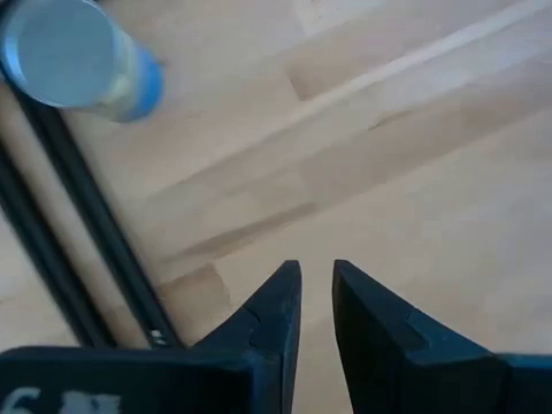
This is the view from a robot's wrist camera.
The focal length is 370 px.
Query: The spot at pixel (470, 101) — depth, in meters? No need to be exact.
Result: approx. 0.33 m
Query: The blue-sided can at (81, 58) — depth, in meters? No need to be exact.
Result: approx. 0.22 m
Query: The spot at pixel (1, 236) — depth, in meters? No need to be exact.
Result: approx. 0.33 m
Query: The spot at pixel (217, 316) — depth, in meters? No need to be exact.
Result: approx. 0.35 m
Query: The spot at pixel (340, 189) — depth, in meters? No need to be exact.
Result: approx. 0.34 m
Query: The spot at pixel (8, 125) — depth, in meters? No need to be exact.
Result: approx. 0.32 m
